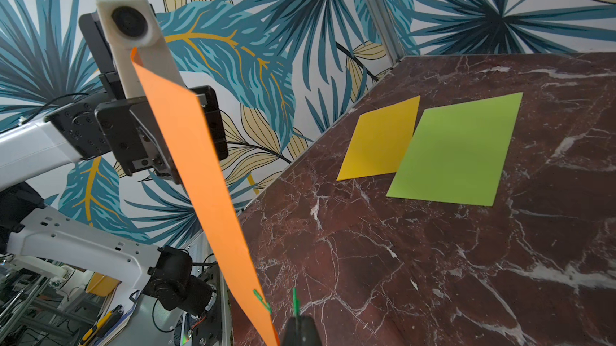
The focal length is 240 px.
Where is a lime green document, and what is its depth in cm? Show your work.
Pixel: (452, 164)
Edges: (414, 133), (505, 158)
Size in pixels = √((505 - 414)² + (158 - 133)²) = 94 px
Actual size ≈ 15.5 cm
Depth = focal length · actual size / size in pixels = 240 · 15.5 / 94 = 39.6 cm
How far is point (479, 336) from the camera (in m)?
0.245
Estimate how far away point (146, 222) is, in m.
0.749
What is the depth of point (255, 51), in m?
0.646
